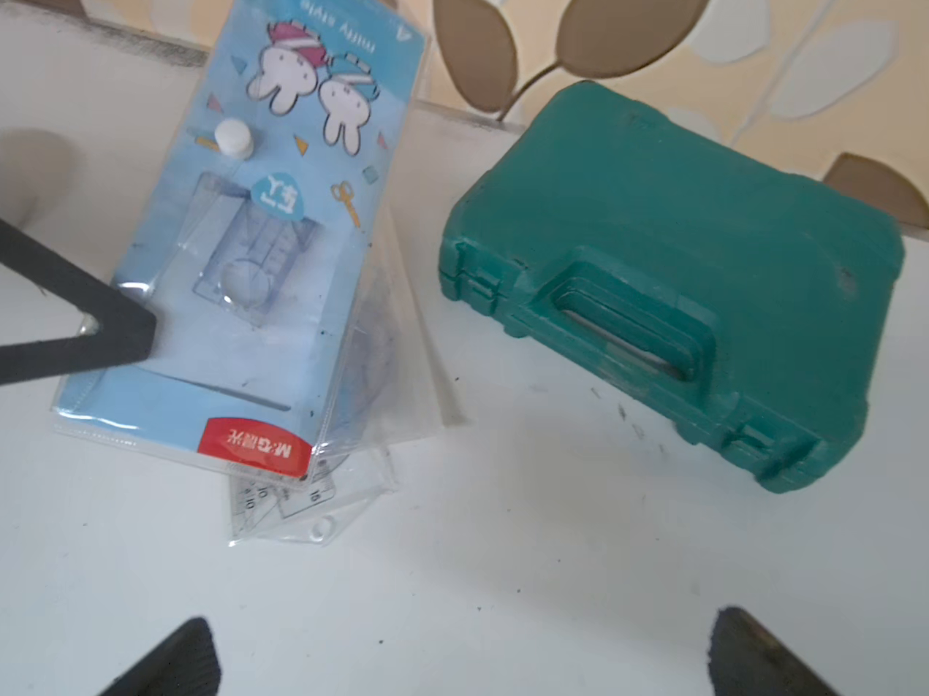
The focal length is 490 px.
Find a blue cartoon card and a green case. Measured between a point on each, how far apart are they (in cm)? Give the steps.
Blue cartoon card: pixel (245, 256), depth ≈ 19.3 cm
Green case: pixel (688, 269), depth ≈ 27.8 cm
Difference across the image ≈ 21.5 cm
Depth difference = 27.8 - 19.3 = 8.5 cm
Distance = sqrt(difference across the image^2 + depth difference^2) = sqrt(21.5^2 + 8.5^2) = 23.1 cm
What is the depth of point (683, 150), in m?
0.33
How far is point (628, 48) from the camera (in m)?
0.38
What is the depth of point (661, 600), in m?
0.25
